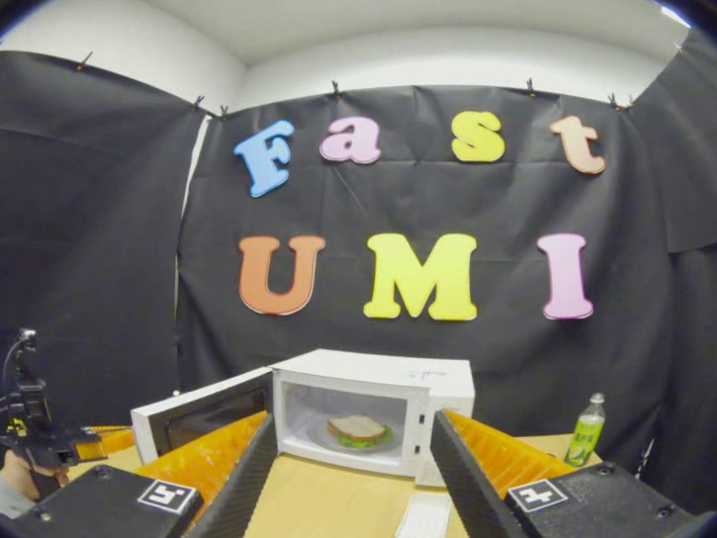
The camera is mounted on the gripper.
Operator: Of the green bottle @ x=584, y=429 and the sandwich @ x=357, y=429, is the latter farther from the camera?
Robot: yes
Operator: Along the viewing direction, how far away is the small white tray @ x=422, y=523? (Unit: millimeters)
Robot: Looks like 322 mm.
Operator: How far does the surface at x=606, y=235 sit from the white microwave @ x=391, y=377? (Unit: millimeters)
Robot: 892 mm
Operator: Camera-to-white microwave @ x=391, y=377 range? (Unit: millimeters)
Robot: 595 mm or so.
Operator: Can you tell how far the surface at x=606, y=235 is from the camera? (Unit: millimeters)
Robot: Depth: 827 mm.
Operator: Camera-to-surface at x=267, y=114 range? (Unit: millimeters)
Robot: 1206 mm from the camera.
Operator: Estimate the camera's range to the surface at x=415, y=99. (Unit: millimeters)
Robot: Its depth is about 1118 mm.
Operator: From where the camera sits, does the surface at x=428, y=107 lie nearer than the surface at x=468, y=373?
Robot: no
